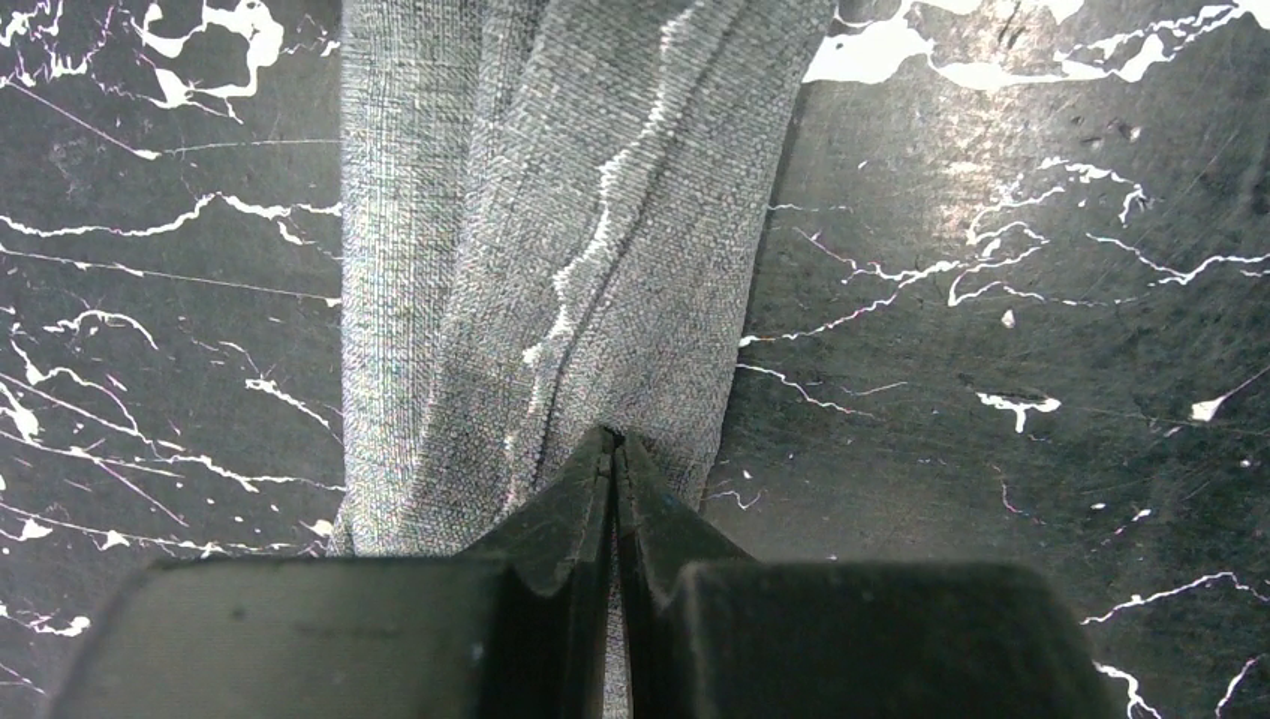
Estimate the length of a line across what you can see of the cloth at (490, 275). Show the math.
Physical size ≈ 8.7 cm
Endpoints: (344, 272), (750, 282)
Apparent size = √((750 − 344)² + (282 − 272)²) = 406 px
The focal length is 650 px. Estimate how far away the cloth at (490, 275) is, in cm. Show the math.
Depth = focal length × physical size ÷ apparent size = 650 × 8.7 ÷ 406 = 13.9 cm
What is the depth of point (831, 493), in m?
0.153
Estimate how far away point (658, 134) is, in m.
0.127
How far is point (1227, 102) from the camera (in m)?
0.116
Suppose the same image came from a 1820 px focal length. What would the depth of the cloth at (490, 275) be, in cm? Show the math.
Depth = focal length × physical size ÷ apparent size = 1820 × 8.7 ÷ 406 = 39.0 cm
